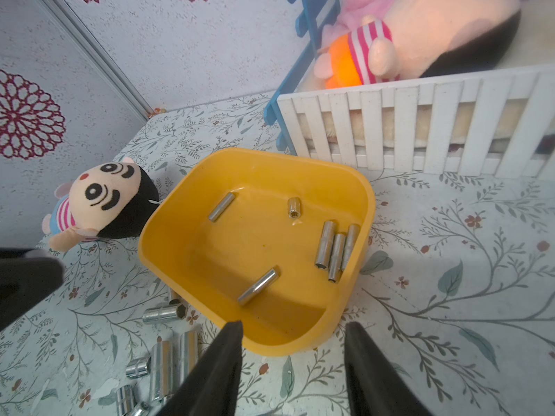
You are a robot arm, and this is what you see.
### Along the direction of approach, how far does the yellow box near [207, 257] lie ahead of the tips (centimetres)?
That'd be 17.7 cm.

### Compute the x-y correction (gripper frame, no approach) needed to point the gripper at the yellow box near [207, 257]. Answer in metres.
Shift 0.110 m left and 0.105 m down.

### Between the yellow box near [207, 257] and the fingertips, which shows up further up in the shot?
In the shot, the yellow box near [207, 257] appears further up.

